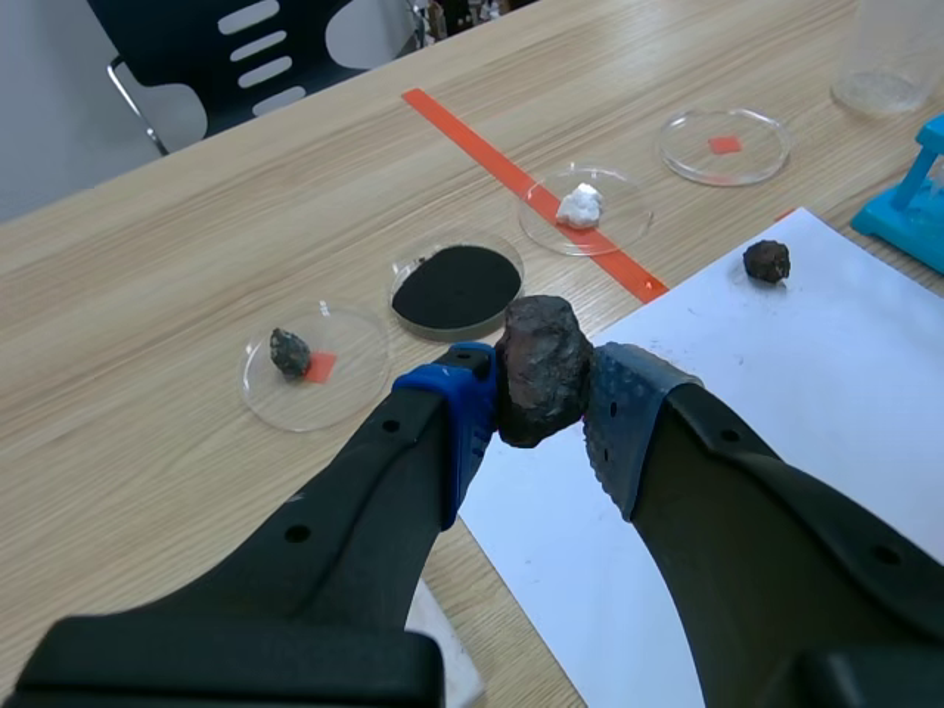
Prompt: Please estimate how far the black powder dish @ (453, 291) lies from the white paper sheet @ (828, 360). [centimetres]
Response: 21.8

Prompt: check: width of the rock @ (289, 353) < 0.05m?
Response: Yes

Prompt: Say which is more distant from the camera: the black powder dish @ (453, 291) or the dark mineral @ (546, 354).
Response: black powder dish

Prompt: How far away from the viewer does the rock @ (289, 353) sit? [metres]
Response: 0.332

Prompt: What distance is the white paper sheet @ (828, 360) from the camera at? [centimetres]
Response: 31.3

